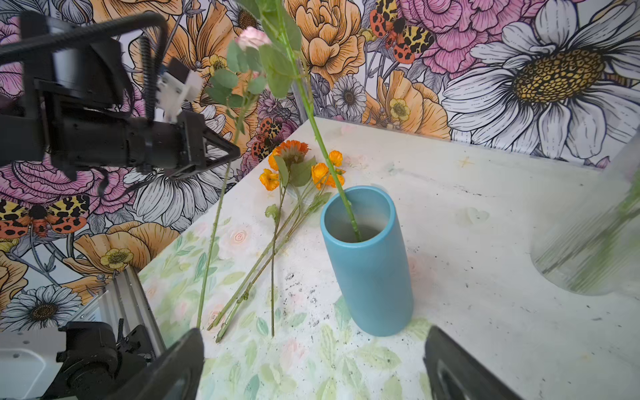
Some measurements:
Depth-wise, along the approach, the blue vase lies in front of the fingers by 4 inches.
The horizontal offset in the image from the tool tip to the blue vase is 2 inches right.
